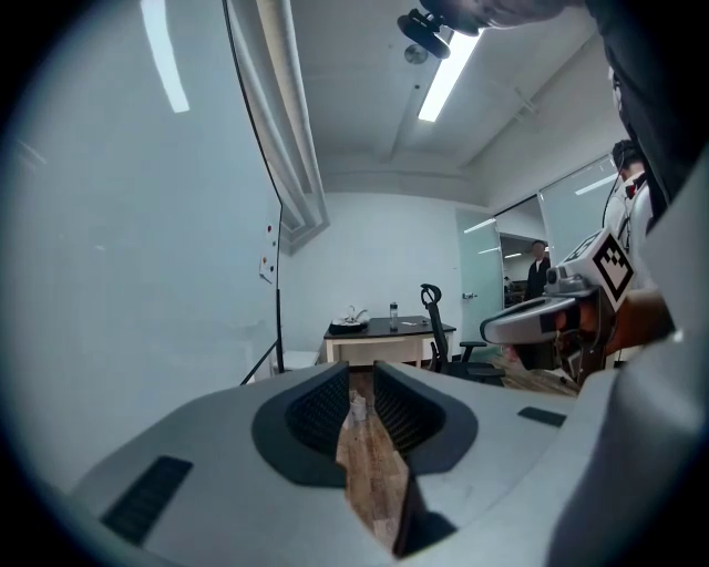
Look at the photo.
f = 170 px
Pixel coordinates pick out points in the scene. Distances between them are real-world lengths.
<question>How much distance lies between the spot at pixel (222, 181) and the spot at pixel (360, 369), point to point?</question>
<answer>2.32m</answer>
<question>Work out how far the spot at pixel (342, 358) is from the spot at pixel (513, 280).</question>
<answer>3.13m</answer>
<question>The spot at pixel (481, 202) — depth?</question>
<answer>2.35m</answer>
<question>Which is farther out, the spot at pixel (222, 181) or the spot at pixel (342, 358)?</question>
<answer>the spot at pixel (342, 358)</answer>
